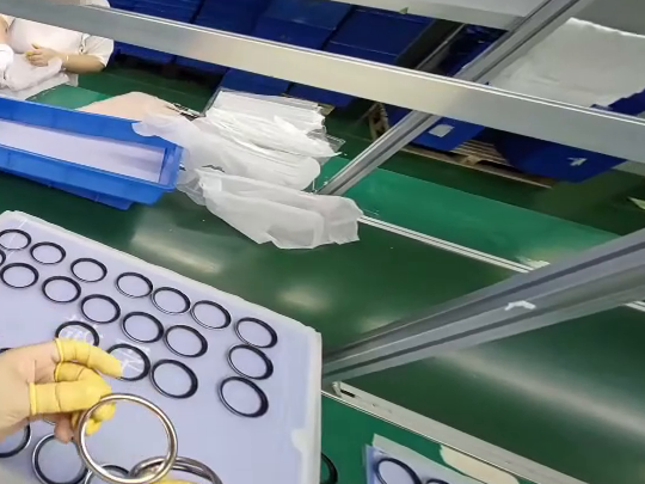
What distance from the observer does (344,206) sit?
3.659ft

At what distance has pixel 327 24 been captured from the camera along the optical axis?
3.121 metres

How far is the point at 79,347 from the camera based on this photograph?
0.726 feet

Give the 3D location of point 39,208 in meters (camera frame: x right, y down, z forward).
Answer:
(-0.605, -0.111, 0.841)

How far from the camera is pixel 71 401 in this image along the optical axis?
19.2cm

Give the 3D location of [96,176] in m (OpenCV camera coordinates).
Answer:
(-0.362, -0.174, 0.704)

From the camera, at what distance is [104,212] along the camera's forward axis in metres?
0.929

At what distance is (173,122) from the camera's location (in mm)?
907

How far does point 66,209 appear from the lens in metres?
0.870

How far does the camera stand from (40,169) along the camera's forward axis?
0.655m

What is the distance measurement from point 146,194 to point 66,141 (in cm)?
38.5

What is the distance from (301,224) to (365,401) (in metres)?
0.468

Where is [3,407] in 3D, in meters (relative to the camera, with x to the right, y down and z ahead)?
(-0.141, 0.126, 0.165)

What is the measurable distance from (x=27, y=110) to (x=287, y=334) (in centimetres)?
90.7

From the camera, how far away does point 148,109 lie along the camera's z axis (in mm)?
1347
